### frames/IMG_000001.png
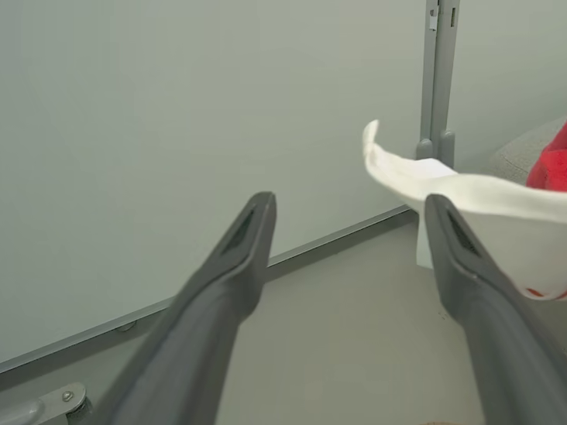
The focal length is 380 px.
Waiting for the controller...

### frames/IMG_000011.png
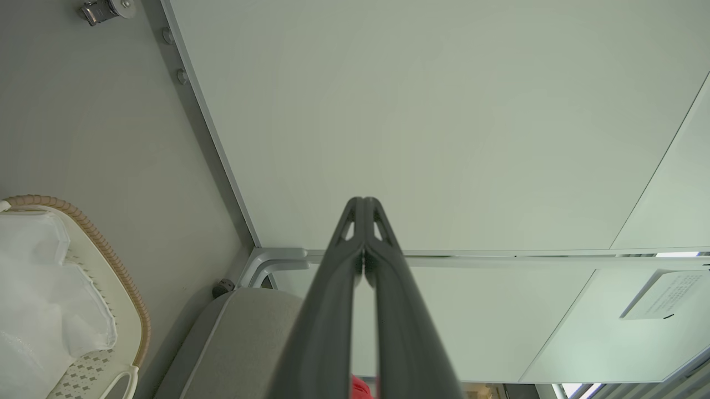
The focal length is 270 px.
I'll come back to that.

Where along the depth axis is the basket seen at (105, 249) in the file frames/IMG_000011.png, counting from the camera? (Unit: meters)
0.34 m.
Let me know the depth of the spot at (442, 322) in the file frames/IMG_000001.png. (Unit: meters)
0.68 m.
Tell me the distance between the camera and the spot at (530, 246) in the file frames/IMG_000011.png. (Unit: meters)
0.80 m.
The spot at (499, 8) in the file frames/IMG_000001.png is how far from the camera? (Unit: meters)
0.68 m.
